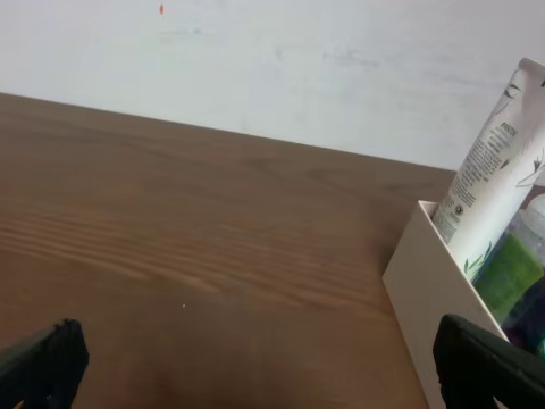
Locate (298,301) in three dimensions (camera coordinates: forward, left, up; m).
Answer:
(0.323, -0.022, -0.085)

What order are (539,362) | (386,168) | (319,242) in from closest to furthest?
(539,362)
(319,242)
(386,168)

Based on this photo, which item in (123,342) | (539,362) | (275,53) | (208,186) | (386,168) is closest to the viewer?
(539,362)

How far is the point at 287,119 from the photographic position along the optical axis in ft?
1.944

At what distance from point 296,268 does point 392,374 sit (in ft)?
0.403

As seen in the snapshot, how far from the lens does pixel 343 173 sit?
551mm

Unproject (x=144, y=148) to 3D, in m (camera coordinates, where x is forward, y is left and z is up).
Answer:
(0.514, 0.182, 0.080)

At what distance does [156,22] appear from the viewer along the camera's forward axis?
0.520 meters

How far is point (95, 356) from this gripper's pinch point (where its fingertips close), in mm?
204

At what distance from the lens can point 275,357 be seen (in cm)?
27.4

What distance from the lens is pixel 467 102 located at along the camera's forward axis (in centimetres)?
56.2

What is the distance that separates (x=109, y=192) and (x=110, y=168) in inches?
2.18

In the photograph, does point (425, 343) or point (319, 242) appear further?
point (319, 242)

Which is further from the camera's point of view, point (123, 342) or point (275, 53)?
point (275, 53)

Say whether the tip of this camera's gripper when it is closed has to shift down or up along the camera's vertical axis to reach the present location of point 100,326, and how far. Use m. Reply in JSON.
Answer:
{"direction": "down", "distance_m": 0.057}

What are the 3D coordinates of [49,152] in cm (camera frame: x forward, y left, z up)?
(46.2, 29.1, 6.7)

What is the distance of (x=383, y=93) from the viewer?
561 mm

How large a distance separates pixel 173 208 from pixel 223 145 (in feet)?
0.609

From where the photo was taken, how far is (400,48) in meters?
0.525

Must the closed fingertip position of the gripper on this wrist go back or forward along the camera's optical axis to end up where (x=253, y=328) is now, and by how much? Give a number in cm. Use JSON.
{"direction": "forward", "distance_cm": 19.7}

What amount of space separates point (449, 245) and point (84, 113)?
558 millimetres

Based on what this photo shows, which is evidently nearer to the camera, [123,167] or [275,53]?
[123,167]

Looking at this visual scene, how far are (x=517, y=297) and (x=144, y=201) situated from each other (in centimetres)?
35.6

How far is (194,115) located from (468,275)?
1.506ft

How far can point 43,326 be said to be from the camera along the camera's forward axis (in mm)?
258

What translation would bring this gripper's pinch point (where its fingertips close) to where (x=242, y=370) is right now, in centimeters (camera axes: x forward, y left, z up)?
(16.4, 1.5, -8.4)

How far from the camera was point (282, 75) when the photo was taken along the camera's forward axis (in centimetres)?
55.4
